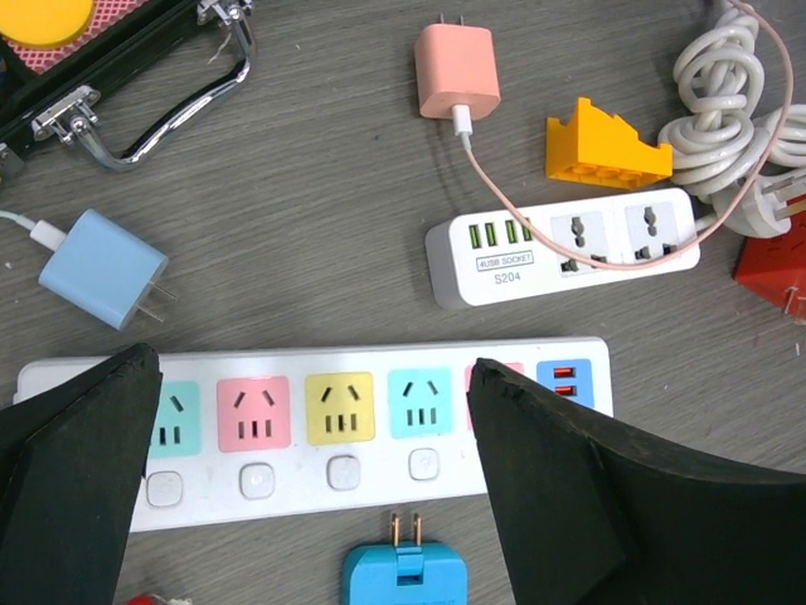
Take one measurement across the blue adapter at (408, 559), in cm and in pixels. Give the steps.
True span ≈ 6.3 cm
Opposite edges: (345, 559), (462, 559)
Span in the image = 462 - 345 = 117 px
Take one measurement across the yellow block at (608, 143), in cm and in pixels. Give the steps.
True span ≈ 7.1 cm
Opposite edges: (546, 135), (671, 153)
Span in the image = √((671 - 546)² + (153 - 135)²) = 126 px
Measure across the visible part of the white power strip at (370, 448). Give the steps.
True span ≈ 7.6 cm
Opposite edges: (360, 348), (376, 504)
Span in the image = √((376 - 360)² + (504 - 348)²) = 157 px
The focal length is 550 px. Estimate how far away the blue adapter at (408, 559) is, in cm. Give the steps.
Depth = focal length × true span / span in the image = 550 × 6.3 / 117 = 29.6 cm
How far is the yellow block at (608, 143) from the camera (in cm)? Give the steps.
Depth = focal length × true span / span in the image = 550 × 7.1 / 126 = 31.0 cm
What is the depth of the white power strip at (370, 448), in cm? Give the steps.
Depth = focal length × true span / span in the image = 550 × 7.6 / 157 = 26.6 cm
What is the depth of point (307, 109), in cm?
30.4
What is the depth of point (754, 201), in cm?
30.9
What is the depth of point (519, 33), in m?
0.338
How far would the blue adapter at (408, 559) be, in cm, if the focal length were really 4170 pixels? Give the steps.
Depth = focal length × true span / span in the image = 4170 × 6.3 / 117 = 224.5 cm
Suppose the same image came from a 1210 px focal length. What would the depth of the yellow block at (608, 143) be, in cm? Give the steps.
Depth = focal length × true span / span in the image = 1210 × 7.1 / 126 = 68.2 cm
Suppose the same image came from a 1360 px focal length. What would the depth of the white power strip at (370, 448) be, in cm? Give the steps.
Depth = focal length × true span / span in the image = 1360 × 7.6 / 157 = 65.8 cm
